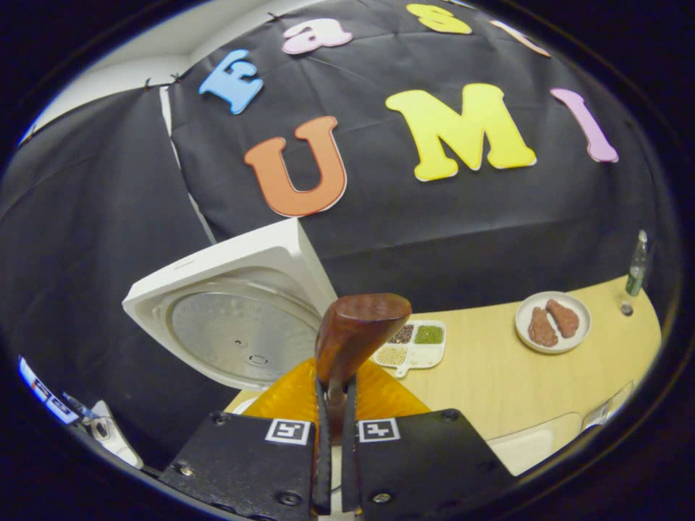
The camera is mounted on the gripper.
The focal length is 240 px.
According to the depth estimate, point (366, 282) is six hundred ninety-eight millimetres from the camera.
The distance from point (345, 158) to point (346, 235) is two hundred forty-eight millimetres.
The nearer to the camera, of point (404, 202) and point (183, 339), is point (183, 339).
